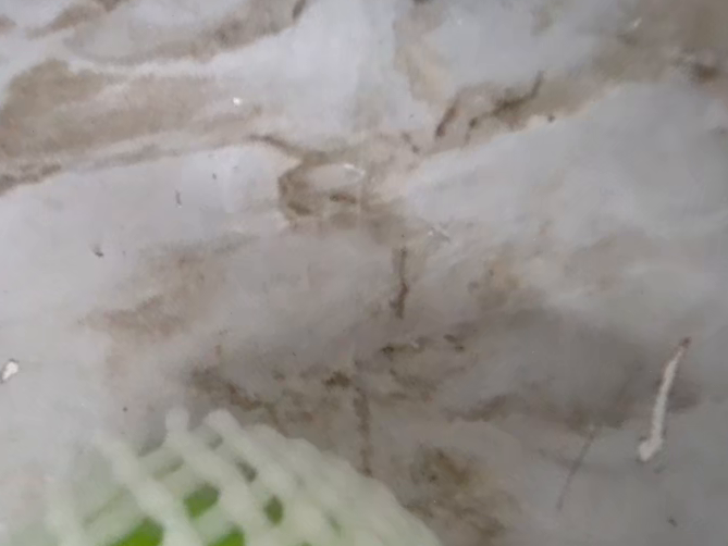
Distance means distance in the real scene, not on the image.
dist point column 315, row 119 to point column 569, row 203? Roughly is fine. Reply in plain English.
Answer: The distance from point column 315, row 119 to point column 569, row 203 is 4 cm.
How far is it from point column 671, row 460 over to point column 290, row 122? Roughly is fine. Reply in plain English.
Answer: In the real scene, point column 671, row 460 and point column 290, row 122 are separated by 8 cm, point to point.
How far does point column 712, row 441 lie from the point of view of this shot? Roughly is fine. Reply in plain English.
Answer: From the look of it, point column 712, row 441 is 13 cm from the camera.
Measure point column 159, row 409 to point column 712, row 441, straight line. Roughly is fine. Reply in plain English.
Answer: Going straight from point column 159, row 409 to point column 712, row 441 covers 9 cm.
